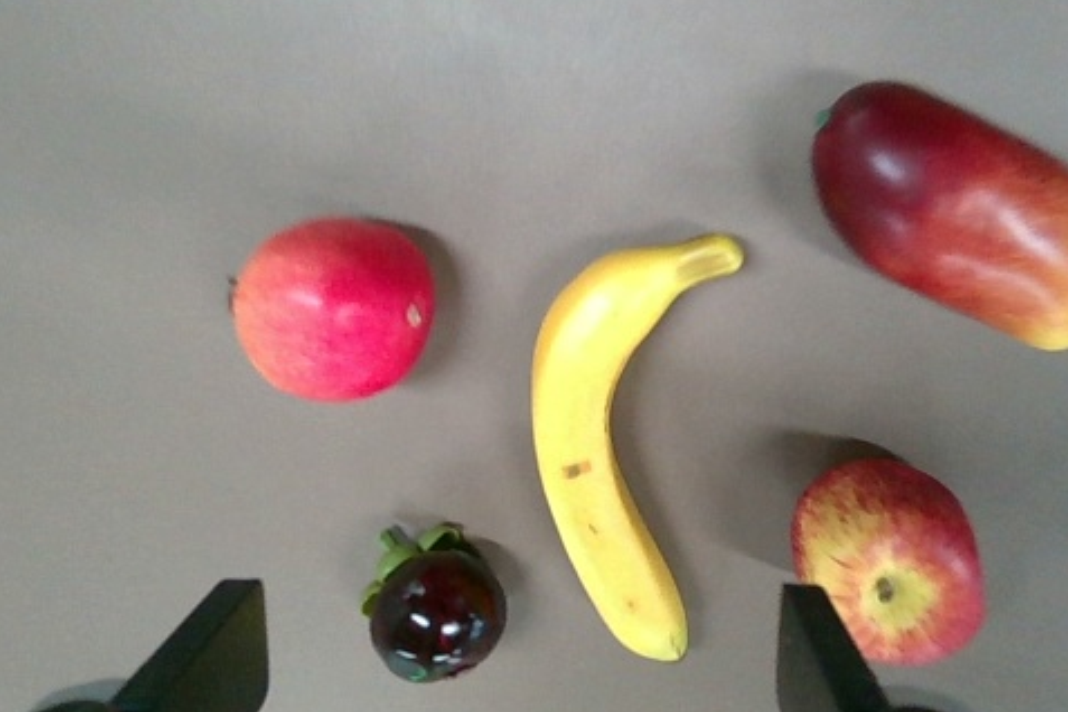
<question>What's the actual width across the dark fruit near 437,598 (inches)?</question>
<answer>A grasp on the dark fruit near 437,598 requires a jaw opening of about 2.5 in.</answer>
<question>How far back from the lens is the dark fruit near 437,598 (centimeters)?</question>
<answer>Along the camera's viewing axis, the dark fruit near 437,598 is 37.5 cm out.</answer>
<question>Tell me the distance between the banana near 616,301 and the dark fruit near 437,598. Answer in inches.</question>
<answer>The banana near 616,301 and the dark fruit near 437,598 sit about 6.1 in from each other.</answer>
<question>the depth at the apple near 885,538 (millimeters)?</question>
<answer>The depth of the apple near 885,538 is 311 mm.</answer>
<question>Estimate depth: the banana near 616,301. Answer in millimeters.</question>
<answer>Looking through the camera, the banana near 616,301 is about 334 mm away.</answer>
